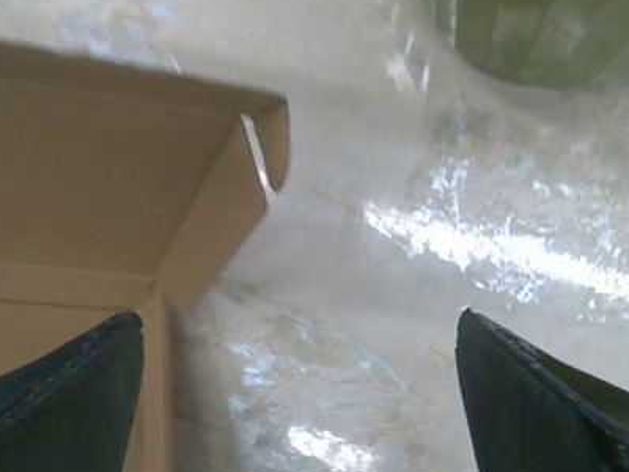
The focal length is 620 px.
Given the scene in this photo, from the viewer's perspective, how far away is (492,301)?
291 millimetres

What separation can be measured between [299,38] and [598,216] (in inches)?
6.70

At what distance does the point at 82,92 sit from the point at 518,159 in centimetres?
20.1

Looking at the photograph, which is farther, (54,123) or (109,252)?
(109,252)

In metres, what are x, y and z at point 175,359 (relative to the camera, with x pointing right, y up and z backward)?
(-0.071, -0.063, -0.312)

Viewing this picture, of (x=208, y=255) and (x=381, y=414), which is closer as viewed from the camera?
(x=208, y=255)

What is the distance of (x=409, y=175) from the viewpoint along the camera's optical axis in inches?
11.96

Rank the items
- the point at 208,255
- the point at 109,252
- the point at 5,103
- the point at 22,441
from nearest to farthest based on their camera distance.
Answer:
the point at 22,441 < the point at 5,103 < the point at 208,255 < the point at 109,252

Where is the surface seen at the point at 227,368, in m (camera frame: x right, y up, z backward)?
(-0.044, -0.066, -0.307)

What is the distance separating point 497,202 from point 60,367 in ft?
0.77

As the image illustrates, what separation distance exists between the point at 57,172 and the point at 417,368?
18.0cm

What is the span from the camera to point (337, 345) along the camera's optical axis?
0.30 meters

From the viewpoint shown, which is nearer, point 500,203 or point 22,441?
point 22,441

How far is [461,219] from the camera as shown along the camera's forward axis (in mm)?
297

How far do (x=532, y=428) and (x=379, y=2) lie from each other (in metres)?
0.26

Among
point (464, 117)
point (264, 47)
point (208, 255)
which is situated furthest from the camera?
point (264, 47)

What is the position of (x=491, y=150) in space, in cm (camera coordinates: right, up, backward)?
(8.5, 4.1, -29.9)

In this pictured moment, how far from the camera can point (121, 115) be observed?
0.634ft

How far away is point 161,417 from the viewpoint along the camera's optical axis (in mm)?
272

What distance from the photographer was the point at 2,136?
20.2 cm

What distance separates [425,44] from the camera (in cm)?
30.9

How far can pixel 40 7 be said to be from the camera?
347mm
